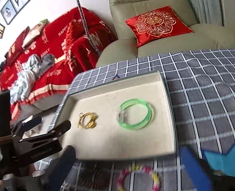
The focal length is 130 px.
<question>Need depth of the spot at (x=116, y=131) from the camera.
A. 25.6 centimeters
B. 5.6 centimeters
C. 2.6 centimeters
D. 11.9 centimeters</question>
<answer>A</answer>
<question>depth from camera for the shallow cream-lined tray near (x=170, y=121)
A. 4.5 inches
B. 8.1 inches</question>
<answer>B</answer>
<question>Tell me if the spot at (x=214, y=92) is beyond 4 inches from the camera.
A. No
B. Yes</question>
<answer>B</answer>
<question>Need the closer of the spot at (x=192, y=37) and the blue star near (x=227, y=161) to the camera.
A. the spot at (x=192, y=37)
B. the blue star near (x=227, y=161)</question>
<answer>B</answer>
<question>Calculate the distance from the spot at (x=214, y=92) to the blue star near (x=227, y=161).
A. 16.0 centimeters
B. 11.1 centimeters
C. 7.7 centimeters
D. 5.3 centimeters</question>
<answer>A</answer>
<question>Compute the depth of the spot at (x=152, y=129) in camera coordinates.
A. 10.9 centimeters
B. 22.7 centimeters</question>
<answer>B</answer>
